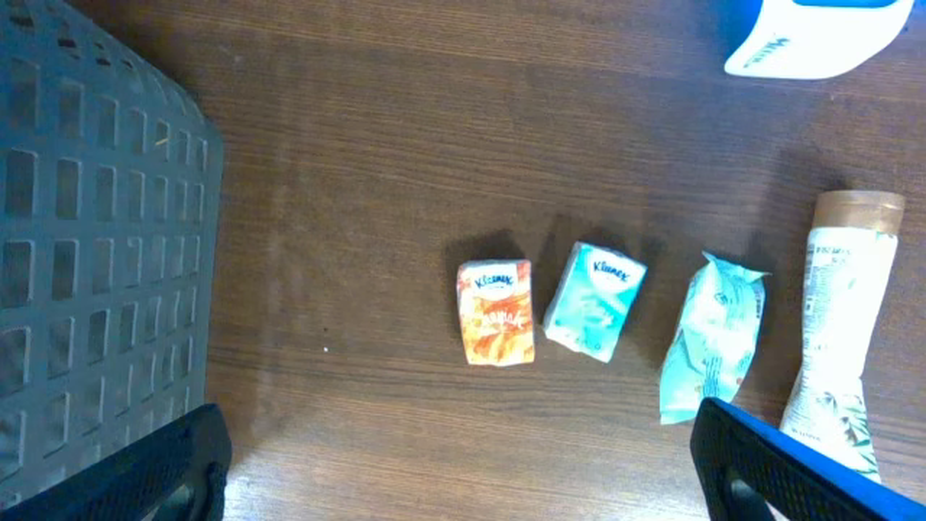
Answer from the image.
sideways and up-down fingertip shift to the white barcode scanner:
Right by 8.9 in and up by 2.7 in
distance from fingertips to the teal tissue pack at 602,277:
10.4 in
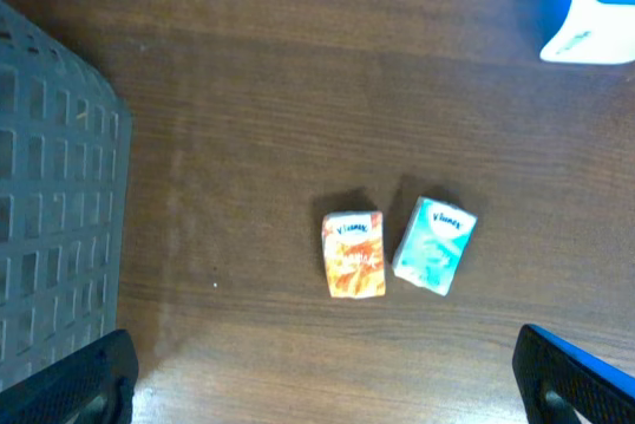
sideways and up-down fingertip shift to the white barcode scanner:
Right by 9.0 in and up by 2.8 in
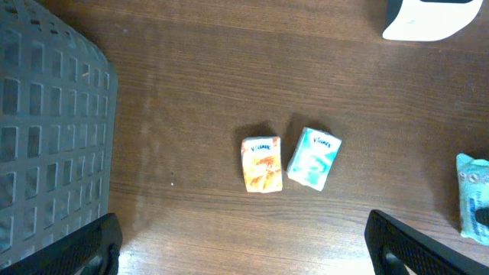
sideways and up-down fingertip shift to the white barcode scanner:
Right by 8.8 in and up by 2.7 in
